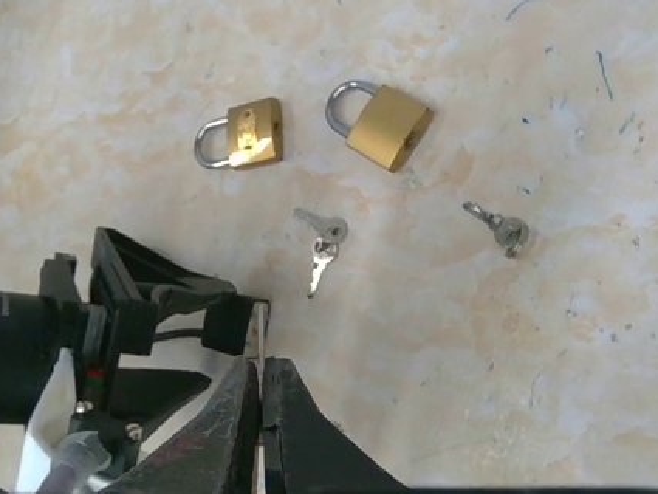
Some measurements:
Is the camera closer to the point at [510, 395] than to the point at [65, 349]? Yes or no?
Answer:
No
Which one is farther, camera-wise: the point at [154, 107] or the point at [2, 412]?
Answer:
point at [154, 107]
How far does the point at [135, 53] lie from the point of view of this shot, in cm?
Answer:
45
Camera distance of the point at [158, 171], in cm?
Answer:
43
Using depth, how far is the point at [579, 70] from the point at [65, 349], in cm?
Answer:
26
